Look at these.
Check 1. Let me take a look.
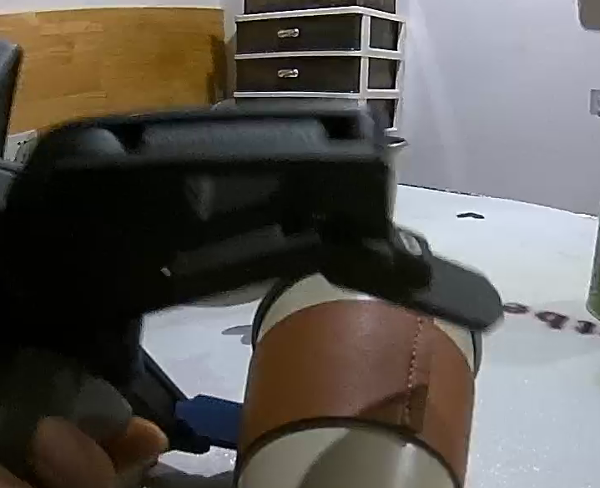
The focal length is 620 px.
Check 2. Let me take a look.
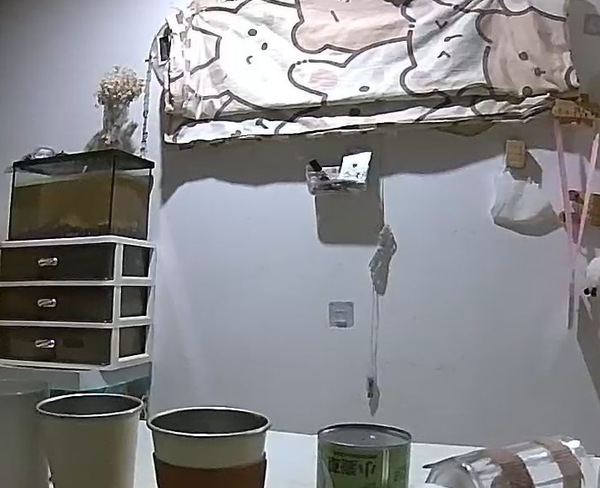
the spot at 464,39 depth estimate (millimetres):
1300
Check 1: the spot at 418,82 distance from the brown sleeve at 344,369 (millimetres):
1342
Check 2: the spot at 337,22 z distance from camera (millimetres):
1383
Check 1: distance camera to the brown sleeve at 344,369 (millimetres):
129
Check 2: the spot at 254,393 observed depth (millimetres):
1388
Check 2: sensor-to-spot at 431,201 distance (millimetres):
1322
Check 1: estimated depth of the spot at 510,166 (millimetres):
1295
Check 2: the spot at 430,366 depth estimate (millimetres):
1293
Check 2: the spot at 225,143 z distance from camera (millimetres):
1450
